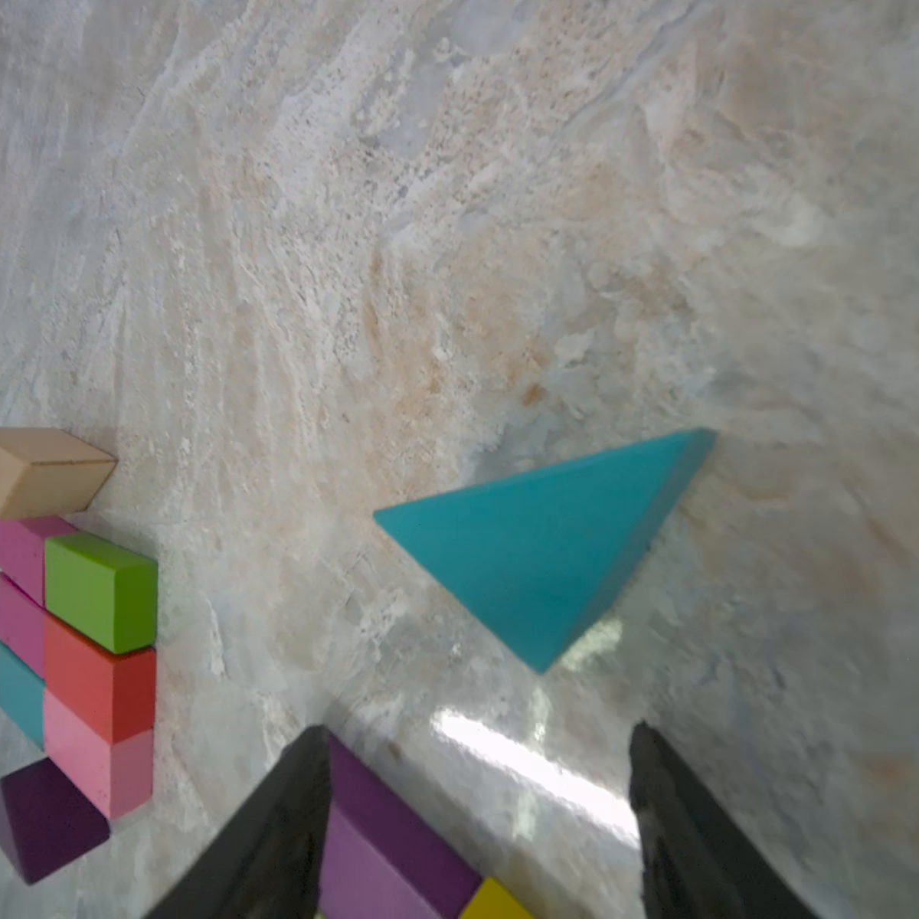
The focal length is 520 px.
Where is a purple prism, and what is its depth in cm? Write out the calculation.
Location: (47, 825)
Edge pixels: (12, 773), (71, 861)
Apparent size = √((71 − 12)² + (861 − 773)²) = 106 px
True size ≈ 4.2 cm
Depth = focal length × true size ÷ apparent size = 520 × 4.2 ÷ 106 = 20.6 cm
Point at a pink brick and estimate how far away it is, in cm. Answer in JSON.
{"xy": [108, 770], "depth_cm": 18.9}
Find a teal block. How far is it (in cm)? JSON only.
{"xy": [16, 684], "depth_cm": 23.6}
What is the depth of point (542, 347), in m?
0.108
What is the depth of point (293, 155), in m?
0.146
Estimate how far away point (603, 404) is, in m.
0.102
